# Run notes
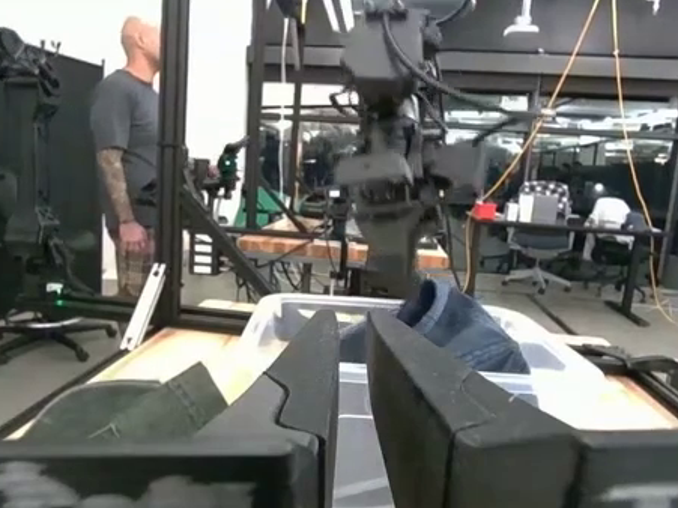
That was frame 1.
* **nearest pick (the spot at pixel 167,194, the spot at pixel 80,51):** the spot at pixel 167,194
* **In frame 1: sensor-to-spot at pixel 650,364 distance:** 0.727 m
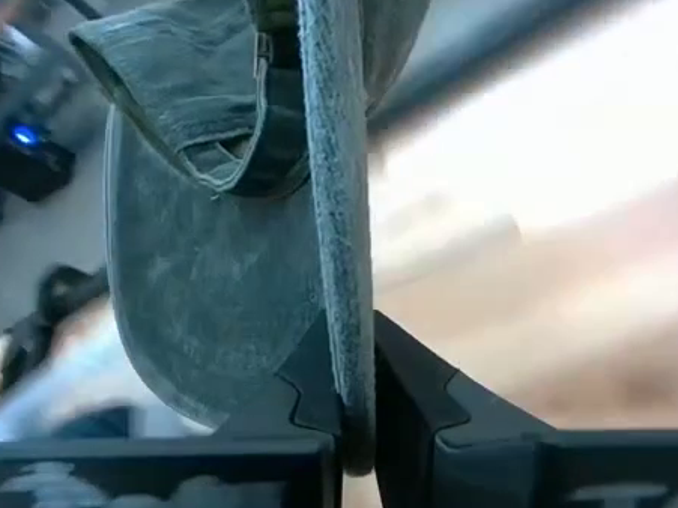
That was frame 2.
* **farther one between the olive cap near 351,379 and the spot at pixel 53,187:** the spot at pixel 53,187
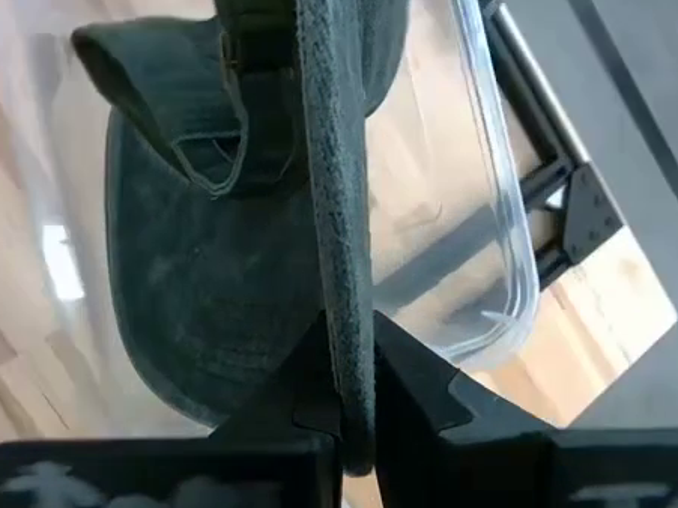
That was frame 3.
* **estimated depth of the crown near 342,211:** 0.069 m
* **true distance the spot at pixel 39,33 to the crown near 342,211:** 0.315 m
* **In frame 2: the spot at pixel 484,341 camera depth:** 0.272 m
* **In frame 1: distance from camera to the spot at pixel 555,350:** 0.393 m
